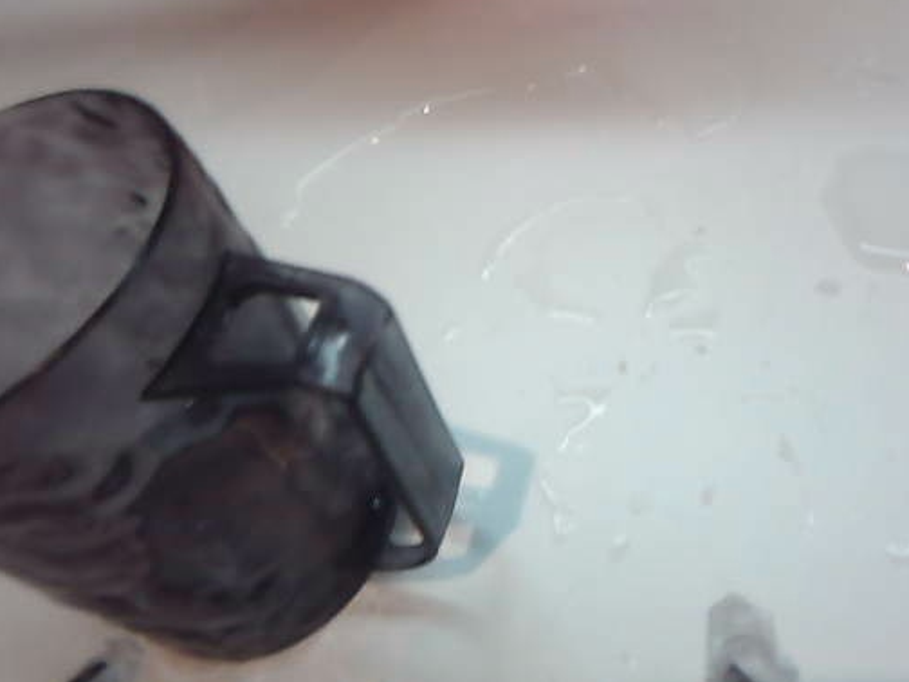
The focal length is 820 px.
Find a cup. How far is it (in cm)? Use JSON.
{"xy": [123, 417], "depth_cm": 12.3}
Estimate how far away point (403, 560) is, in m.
0.18
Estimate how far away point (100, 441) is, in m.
0.12
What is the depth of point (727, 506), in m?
0.17
